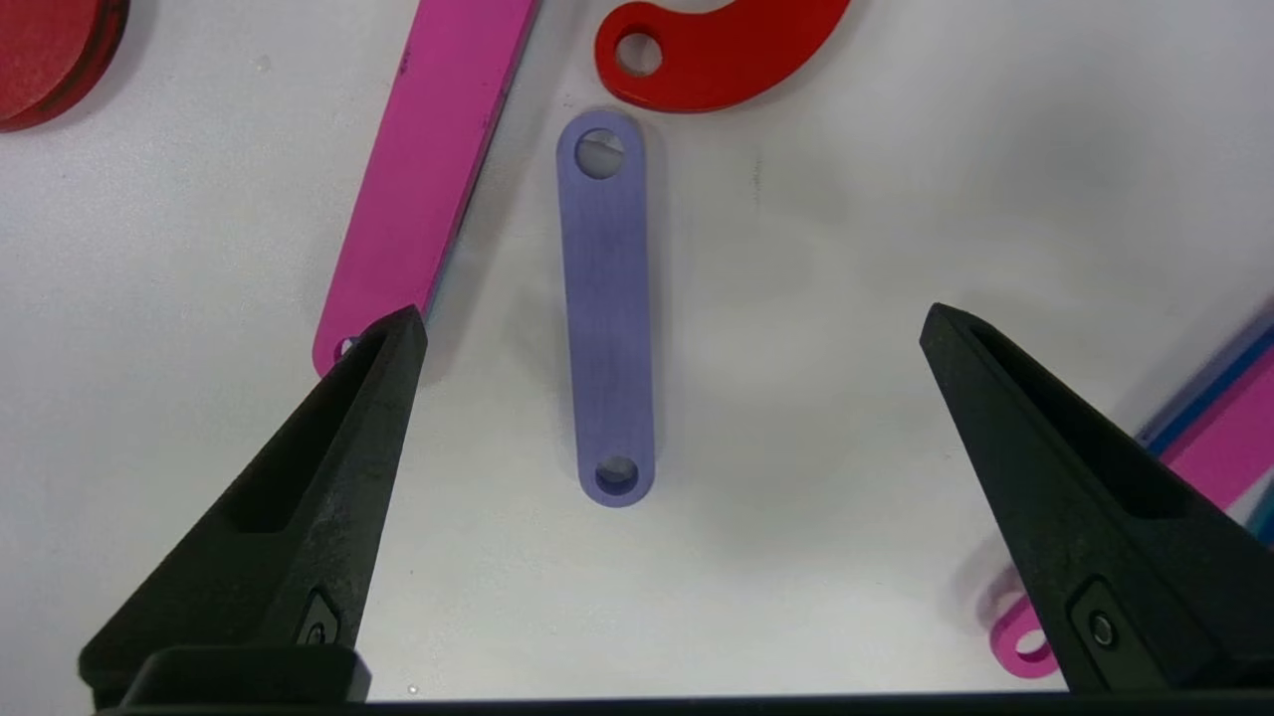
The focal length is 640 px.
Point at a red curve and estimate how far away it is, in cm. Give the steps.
Position in the image: (721, 55)
Edge pixels: (593, 57), (811, 57)
Span in pixels = 811 - 593 = 218 px
Physical span ≈ 4.4 cm
Distance = focal length * physical span / span in pixels = 640 * 4.4 / 218 = 12.9 cm
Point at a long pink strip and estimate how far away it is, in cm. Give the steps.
Position in the image: (427, 169)
Edge pixels: (367, 167), (469, 201)
Span in pixels = sqrt((469 - 367)^2 + (201 - 167)^2) = 108 px
Physical span ≈ 2.1 cm
Distance = focal length * physical span / span in pixels = 640 * 2.1 / 108 = 12.4 cm
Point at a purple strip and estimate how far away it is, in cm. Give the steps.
Position in the image: (606, 307)
Edge pixels: (598, 109), (614, 507)
Span in pixels = sqrt((614 - 598)^2 + (507 - 109)^2) = 398 px
Physical span ≈ 9.0 cm
Distance = focal length * physical span / span in pixels = 640 * 9.0 / 398 = 14.5 cm
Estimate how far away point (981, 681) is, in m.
0.173
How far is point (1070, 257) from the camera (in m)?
0.146
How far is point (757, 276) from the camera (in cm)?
14.5
